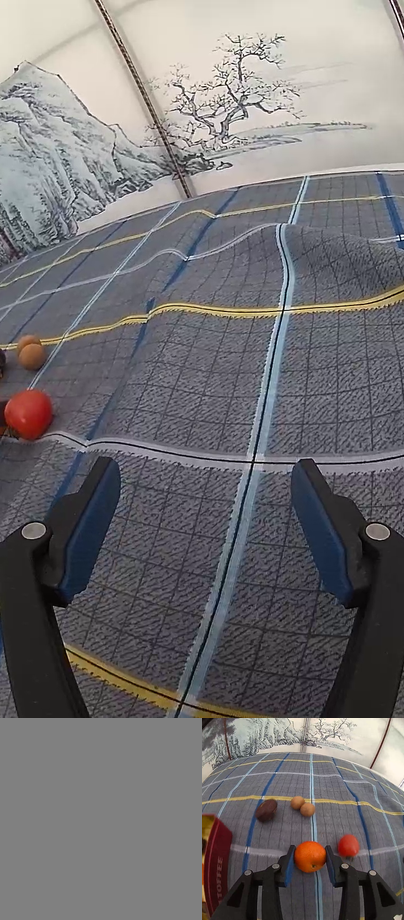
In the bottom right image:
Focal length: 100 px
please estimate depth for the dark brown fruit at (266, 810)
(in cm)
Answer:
13.4 cm
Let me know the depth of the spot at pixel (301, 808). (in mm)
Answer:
156 mm
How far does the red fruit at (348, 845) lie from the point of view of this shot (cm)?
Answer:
11.1 cm
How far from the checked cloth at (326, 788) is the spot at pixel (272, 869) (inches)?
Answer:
8.2 in
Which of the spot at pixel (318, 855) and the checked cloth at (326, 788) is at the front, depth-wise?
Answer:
The spot at pixel (318, 855)
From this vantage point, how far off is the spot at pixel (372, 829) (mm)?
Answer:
156 mm
